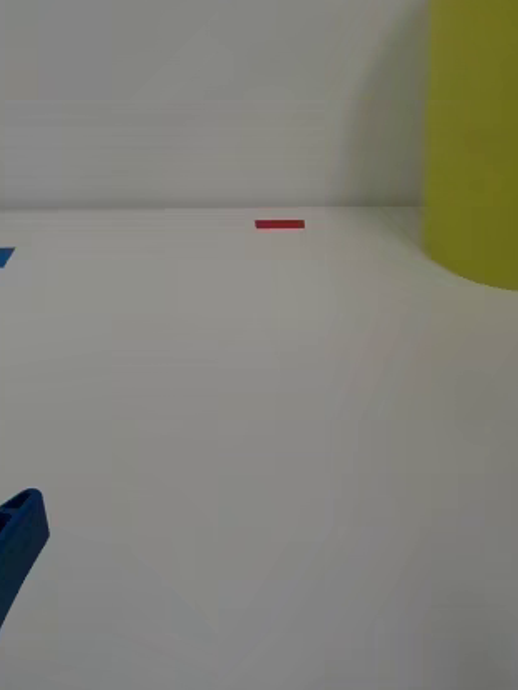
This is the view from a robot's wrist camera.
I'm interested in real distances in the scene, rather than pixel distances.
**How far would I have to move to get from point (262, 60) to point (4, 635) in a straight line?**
~48 cm

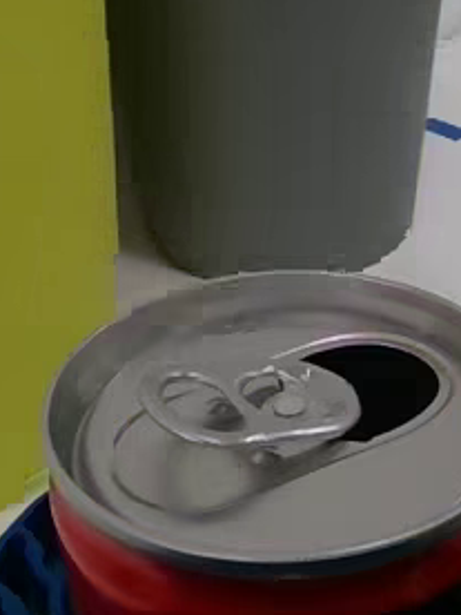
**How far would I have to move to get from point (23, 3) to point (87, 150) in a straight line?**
~7 cm

